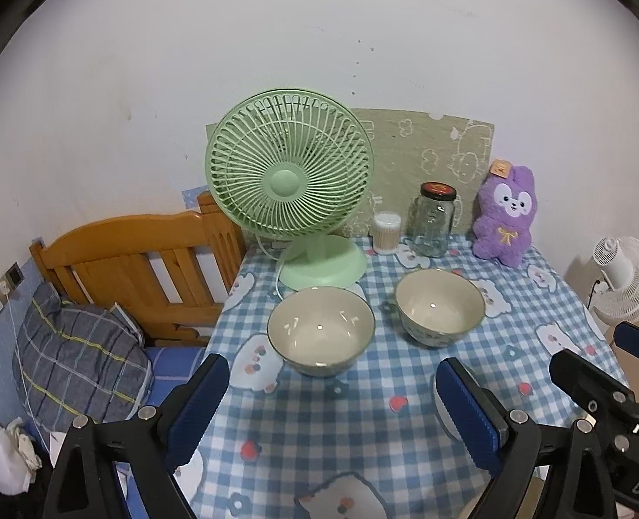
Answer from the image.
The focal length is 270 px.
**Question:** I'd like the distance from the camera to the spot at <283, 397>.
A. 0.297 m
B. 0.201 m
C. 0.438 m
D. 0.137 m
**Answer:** A.

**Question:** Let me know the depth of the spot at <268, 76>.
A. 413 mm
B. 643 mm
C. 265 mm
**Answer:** A.

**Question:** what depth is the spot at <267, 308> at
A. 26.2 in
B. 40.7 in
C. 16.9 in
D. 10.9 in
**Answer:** C.

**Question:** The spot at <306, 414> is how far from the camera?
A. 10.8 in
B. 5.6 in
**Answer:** A.

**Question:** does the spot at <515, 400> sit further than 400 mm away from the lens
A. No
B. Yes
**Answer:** A.

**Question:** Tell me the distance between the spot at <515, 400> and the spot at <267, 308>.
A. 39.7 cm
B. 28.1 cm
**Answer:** A.

